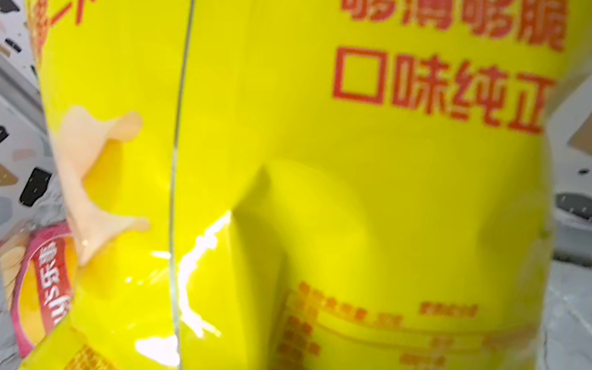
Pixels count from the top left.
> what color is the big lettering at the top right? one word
Red
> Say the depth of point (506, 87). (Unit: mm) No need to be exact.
68
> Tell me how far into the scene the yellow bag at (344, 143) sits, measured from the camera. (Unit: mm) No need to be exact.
69
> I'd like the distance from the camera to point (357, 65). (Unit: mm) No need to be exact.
68
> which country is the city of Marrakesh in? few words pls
Morocco
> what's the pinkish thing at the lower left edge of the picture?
a Lay's snack bag
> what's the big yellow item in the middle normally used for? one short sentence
It holds snack food and keeps it fresh.
